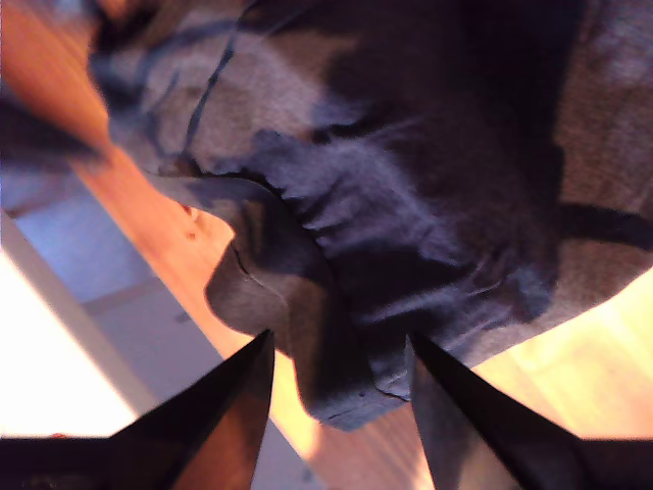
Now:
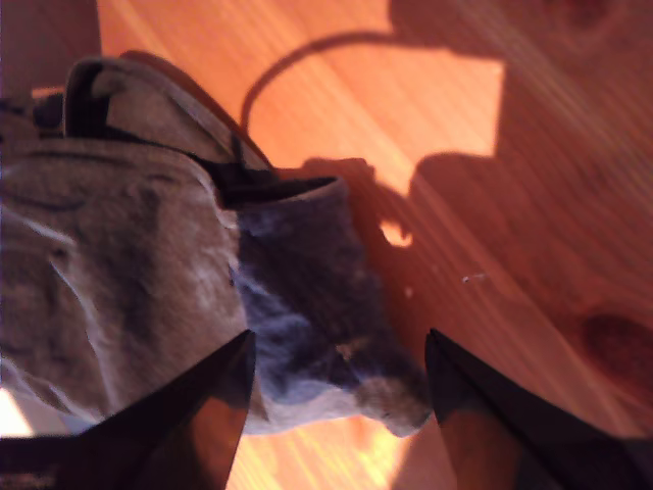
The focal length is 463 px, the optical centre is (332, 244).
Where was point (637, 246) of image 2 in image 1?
out of view
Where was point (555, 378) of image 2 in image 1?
out of view
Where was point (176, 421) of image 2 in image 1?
on the gripper
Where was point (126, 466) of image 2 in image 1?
on the gripper
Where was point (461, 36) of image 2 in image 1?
out of view
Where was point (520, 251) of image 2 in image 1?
out of view
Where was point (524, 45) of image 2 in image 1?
out of view
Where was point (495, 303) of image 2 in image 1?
out of view
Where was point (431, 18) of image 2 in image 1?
out of view
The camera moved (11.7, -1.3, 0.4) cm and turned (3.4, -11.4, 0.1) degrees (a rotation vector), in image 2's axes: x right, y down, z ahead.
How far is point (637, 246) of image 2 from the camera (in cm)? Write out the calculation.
Same point in image 1: out of view, so can't triangulate
Depth: about 12.3 cm
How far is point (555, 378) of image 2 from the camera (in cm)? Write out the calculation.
Same point in image 1: out of view, so can't triangulate
Depth: about 14.0 cm
